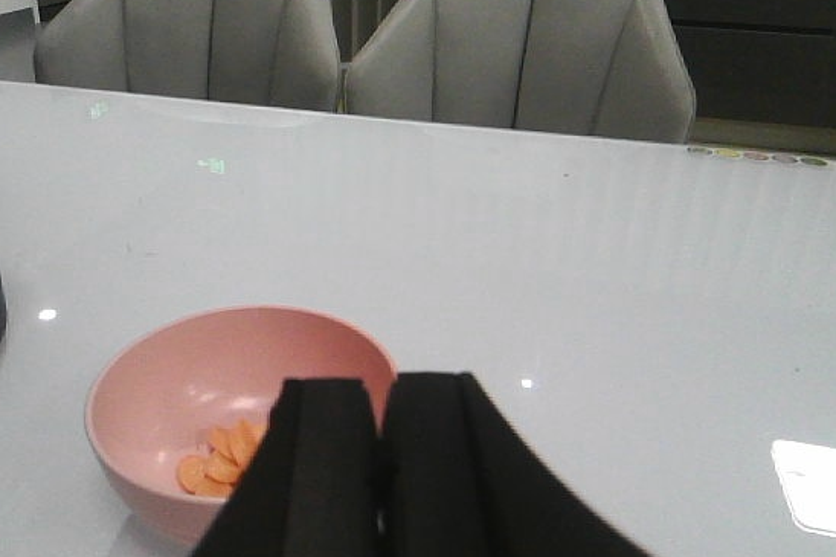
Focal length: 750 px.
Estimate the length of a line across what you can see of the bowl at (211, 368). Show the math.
Actual size ≈ 13.2 cm
Edges: (108, 478), (346, 324)
Apparent size = √((346 - 108)² + (478 - 324)²) = 283 px
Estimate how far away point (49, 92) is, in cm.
96.1
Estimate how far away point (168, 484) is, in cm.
34.6
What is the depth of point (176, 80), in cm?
124.0
